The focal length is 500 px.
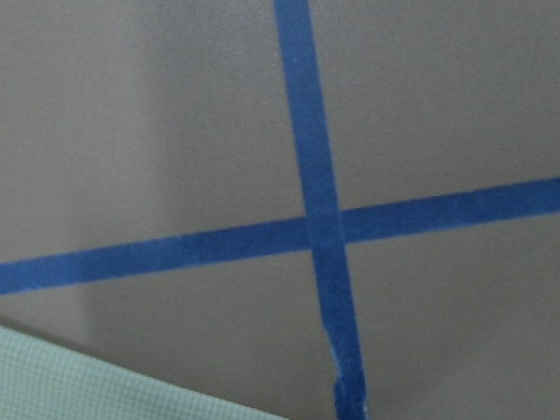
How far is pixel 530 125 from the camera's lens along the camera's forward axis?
14.6 centimetres

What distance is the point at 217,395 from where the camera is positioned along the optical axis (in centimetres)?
15.6

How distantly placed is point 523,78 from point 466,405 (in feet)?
0.322

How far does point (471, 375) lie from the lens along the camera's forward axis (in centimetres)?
15.2

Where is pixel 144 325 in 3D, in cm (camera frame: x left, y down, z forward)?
(4.3, 3.6, 15.5)

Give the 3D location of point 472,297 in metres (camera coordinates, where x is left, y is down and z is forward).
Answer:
(-0.057, 0.026, 0.151)

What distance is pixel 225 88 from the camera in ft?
0.490

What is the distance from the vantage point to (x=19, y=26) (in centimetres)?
15.1

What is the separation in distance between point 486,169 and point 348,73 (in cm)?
4.9

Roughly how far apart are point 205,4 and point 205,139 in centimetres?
4.0

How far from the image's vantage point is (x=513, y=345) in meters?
0.151

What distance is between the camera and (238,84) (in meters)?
0.149

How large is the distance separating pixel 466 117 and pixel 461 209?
0.027 m

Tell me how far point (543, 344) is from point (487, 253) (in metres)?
0.032

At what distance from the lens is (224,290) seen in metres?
0.154

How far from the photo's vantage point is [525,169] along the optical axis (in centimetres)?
14.7

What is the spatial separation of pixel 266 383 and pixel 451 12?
124 millimetres

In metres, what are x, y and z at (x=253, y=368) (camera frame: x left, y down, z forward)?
(0.008, 0.049, 0.155)
